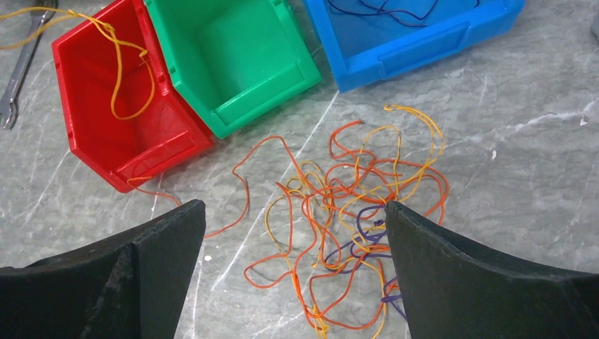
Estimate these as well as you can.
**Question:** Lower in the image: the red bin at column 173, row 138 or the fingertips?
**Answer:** The fingertips.

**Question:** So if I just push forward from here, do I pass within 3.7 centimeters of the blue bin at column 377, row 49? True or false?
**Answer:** False.

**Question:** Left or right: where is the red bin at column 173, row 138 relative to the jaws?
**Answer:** Left.

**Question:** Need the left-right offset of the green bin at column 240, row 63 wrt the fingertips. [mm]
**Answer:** Left by 70 millimeters.

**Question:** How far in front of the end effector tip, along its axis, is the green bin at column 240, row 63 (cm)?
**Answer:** 24 centimeters.

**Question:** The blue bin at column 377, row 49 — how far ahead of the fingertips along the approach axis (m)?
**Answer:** 0.16 meters.

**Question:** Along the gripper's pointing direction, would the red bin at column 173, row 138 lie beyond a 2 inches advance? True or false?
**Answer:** True.

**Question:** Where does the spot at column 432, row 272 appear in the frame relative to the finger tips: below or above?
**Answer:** Below.

